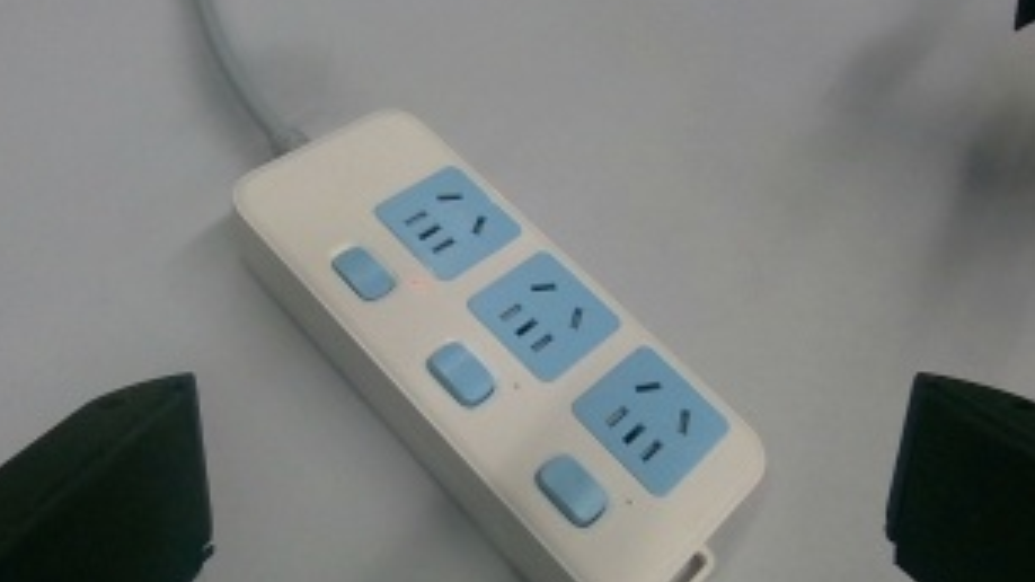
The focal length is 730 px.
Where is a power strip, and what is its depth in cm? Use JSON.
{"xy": [593, 455], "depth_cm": 19.1}
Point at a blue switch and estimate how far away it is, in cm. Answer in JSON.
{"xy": [451, 363], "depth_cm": 19.6}
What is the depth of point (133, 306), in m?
0.222
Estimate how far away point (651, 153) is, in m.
0.297
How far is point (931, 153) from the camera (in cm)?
32.8
